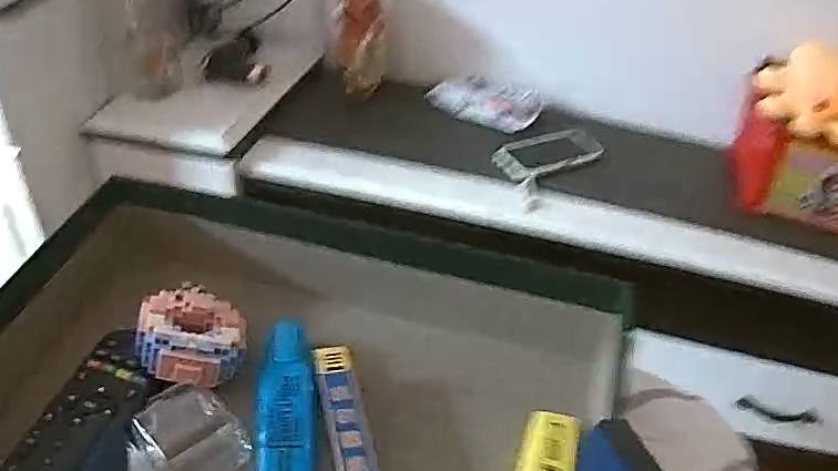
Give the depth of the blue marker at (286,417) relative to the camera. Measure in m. Roughly 0.285 m
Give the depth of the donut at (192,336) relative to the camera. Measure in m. Roughly 0.300 m
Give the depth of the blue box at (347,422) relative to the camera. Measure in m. Roughly 0.275 m
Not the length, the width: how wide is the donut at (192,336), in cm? Roughly 5.0 cm
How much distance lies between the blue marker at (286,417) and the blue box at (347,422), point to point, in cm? Roughly 2.8 cm
